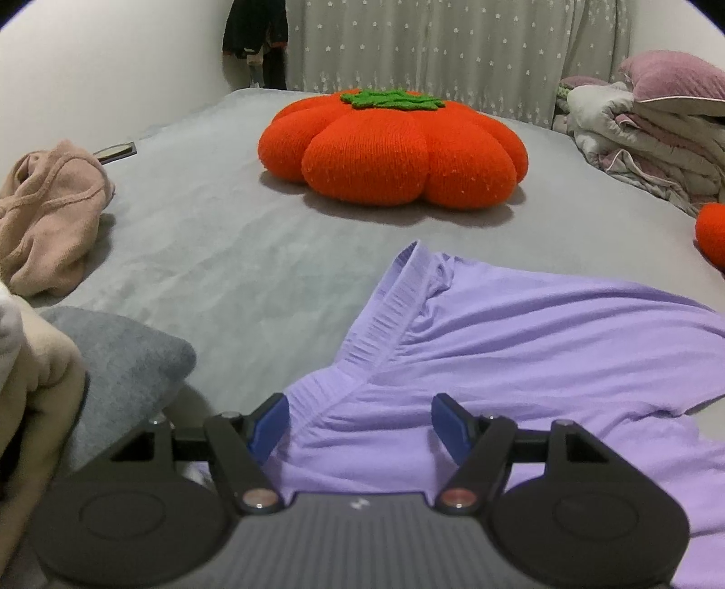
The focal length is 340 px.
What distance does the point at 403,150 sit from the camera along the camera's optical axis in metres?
0.310

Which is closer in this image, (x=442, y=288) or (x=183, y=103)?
(x=442, y=288)

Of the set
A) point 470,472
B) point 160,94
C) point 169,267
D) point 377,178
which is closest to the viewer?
point 470,472

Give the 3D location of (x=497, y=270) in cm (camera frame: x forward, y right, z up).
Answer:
(27.8, 12.1, 4.2)

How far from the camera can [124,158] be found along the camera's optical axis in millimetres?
613

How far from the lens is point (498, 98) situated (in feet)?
5.607

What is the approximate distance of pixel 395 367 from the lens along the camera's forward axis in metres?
0.197

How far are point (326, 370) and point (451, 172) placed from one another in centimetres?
24.6

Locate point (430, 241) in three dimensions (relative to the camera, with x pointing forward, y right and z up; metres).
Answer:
(0.314, 0.067, 0.073)

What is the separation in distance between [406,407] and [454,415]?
60 millimetres

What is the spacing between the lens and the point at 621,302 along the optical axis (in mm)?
256

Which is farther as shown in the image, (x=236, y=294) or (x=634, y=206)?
(x=634, y=206)

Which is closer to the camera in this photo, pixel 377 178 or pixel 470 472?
pixel 470 472

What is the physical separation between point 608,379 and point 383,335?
0.171 m

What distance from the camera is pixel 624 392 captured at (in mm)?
187

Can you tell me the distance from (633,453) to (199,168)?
64.4 cm

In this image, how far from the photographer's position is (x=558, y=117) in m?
1.574

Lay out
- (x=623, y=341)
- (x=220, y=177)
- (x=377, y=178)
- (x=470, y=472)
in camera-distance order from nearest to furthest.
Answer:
(x=470, y=472), (x=623, y=341), (x=377, y=178), (x=220, y=177)

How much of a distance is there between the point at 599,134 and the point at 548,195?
0.524 meters

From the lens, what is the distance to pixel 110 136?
116.6 cm

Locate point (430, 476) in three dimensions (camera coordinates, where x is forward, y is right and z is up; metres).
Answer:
(0.148, 0.034, -0.076)

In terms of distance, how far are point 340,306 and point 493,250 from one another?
0.171 metres

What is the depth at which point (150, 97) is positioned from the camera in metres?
1.304
